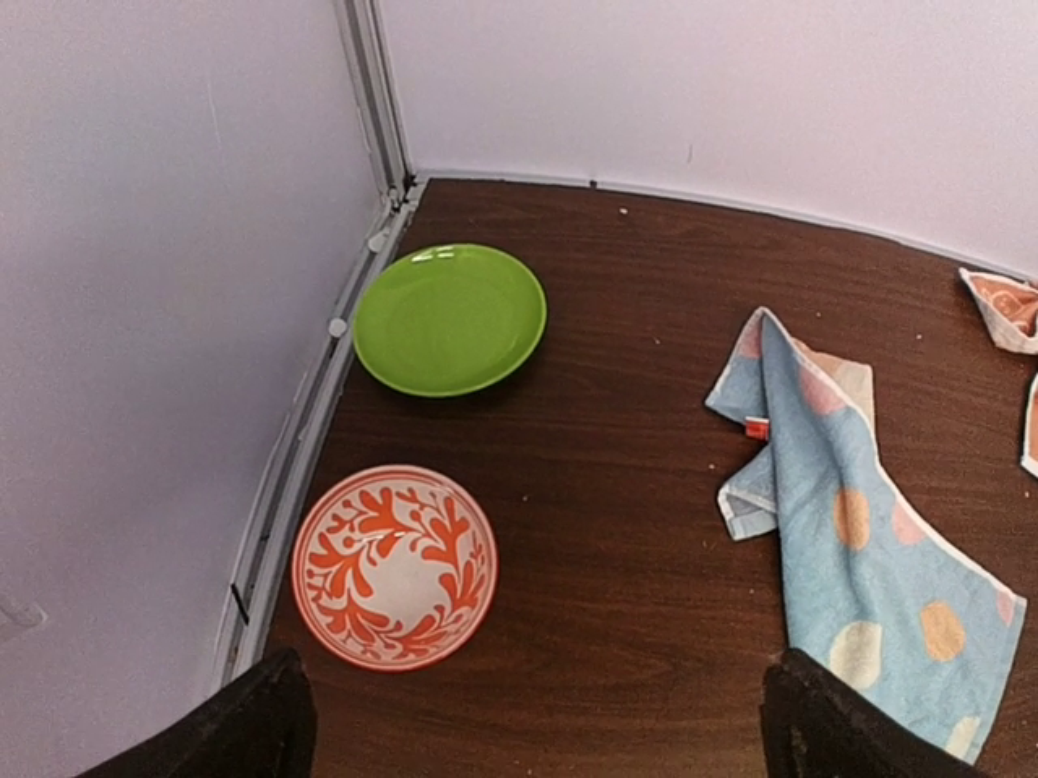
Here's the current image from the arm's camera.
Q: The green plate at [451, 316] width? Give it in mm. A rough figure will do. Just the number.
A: 149
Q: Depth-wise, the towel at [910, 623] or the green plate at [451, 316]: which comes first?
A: towel
